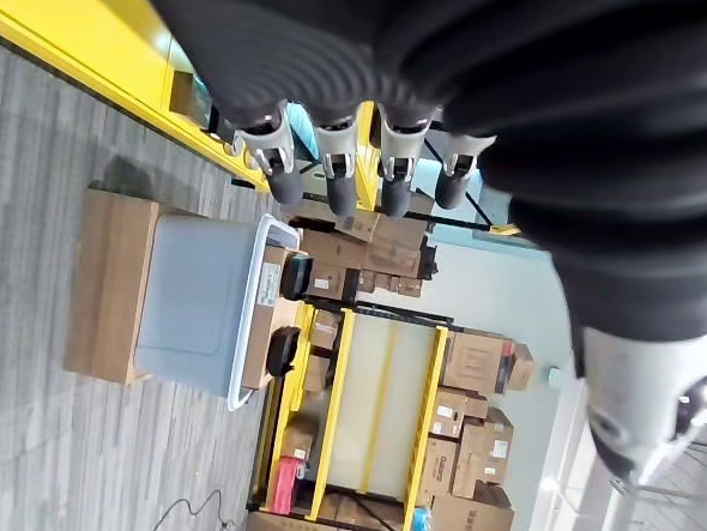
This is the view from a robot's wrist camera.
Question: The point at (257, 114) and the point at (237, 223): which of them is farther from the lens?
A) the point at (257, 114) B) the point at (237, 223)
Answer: B

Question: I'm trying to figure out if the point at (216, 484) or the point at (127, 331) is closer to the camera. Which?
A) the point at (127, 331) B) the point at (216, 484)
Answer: A

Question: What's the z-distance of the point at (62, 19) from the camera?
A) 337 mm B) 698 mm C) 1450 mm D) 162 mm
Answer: B

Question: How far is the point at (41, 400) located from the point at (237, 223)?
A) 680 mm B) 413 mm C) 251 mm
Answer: A

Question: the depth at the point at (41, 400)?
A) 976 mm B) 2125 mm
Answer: A

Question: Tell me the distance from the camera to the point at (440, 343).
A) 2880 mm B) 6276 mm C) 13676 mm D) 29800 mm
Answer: A

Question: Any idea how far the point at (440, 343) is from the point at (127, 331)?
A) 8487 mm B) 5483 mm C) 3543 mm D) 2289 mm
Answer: D

